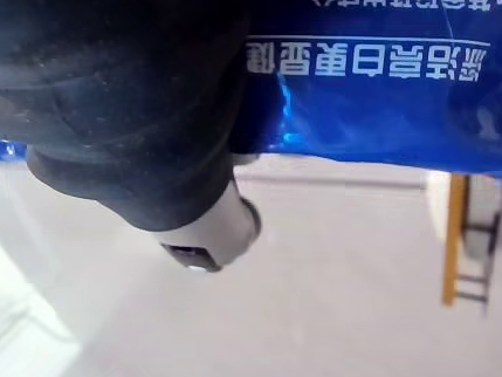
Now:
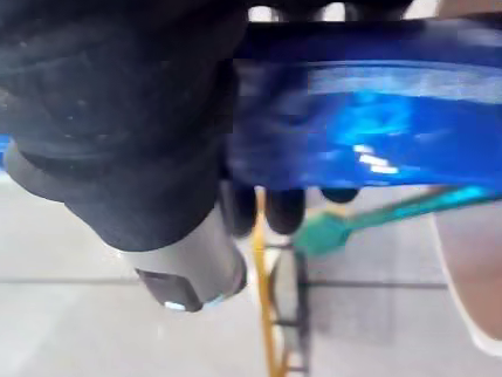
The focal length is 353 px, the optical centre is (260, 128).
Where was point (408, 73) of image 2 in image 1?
moved
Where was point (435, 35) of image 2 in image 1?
moved
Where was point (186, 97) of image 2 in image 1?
on the gripper
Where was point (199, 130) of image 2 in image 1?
on the gripper
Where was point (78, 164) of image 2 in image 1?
on the gripper
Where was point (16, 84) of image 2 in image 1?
on the gripper
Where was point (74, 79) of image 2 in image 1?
on the gripper
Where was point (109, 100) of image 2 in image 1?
on the gripper
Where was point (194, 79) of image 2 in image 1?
on the gripper
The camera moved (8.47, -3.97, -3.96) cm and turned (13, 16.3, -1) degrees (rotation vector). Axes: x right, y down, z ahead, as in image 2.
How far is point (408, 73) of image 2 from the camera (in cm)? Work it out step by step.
In image 1: it moved, so can't triangulate
Depth ≈ 8.5 cm
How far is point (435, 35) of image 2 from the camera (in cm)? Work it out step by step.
In image 1: it moved, so can't triangulate
Depth ≈ 8.5 cm
